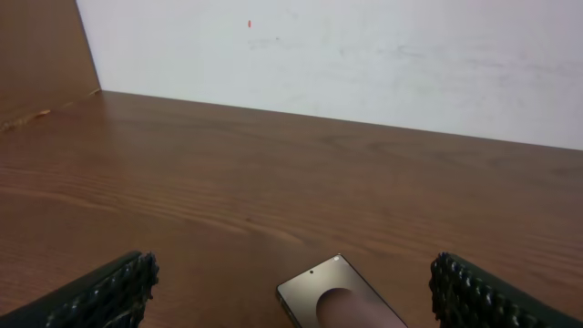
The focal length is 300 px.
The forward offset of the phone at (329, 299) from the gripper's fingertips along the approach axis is 10.5 cm.
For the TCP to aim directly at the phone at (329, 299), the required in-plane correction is 3.1 cm to the right and 14.2 cm down.
